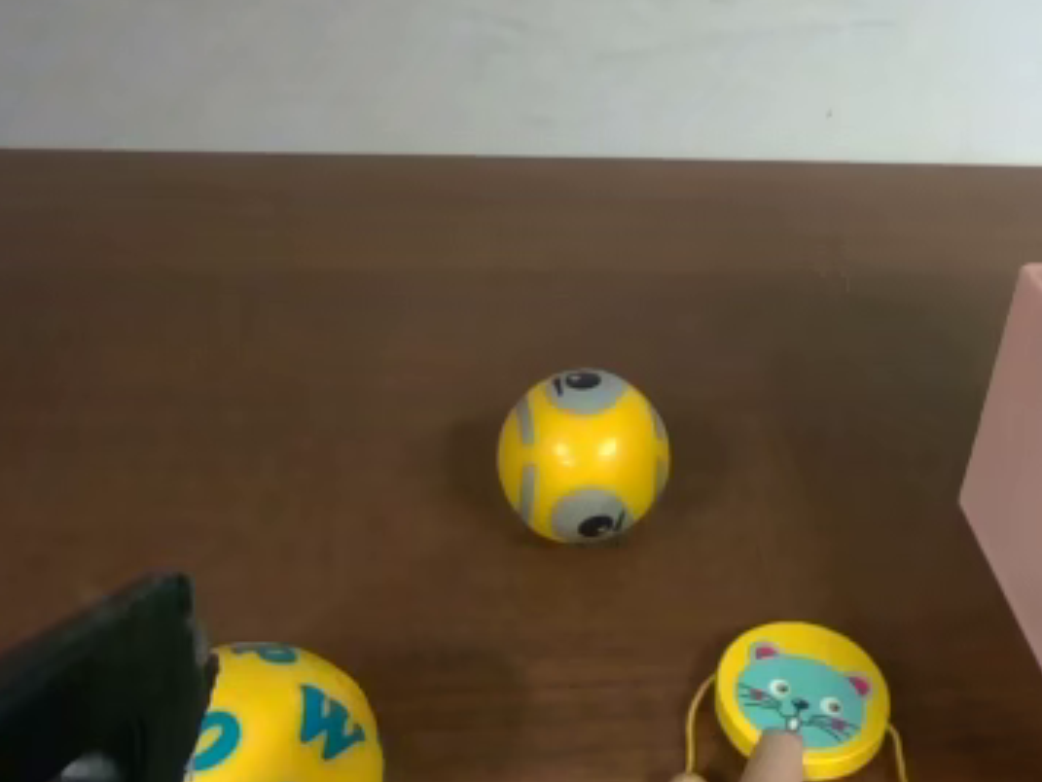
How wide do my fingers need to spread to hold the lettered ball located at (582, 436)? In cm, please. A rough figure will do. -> 6
